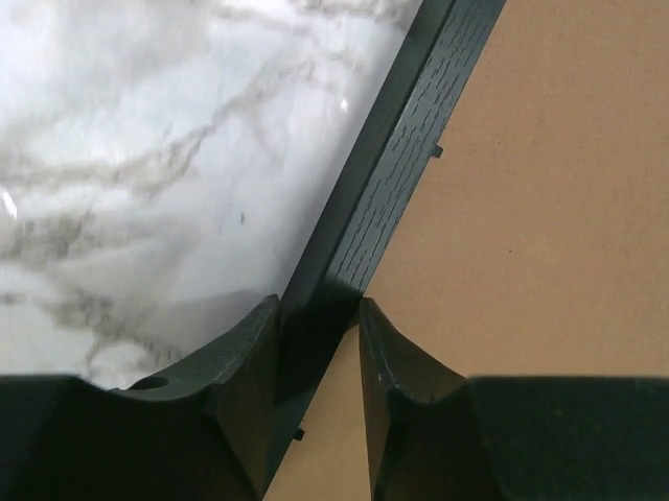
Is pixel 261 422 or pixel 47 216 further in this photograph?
pixel 47 216

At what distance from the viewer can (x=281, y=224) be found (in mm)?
155

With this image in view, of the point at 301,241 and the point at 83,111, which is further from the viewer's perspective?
the point at 301,241

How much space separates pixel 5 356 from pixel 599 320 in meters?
0.272

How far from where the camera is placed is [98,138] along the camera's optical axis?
0.417 feet

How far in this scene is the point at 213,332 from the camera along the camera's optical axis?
156 millimetres

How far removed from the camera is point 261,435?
10.6 cm

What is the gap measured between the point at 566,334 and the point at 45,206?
0.242m

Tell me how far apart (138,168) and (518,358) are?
0.196 meters

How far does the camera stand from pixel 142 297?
14.4cm

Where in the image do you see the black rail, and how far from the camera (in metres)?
(402, 156), 0.143 metres

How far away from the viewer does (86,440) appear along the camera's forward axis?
0.038 metres

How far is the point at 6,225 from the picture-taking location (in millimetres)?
124

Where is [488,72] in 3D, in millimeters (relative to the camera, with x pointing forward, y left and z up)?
(168, -62, 76)

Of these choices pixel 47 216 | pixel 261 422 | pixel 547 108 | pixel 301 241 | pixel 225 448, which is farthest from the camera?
pixel 547 108

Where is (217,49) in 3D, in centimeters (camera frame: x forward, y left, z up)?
(13.3, 3.9, 6.8)

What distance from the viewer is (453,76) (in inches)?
5.64

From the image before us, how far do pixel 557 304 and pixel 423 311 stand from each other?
0.081m
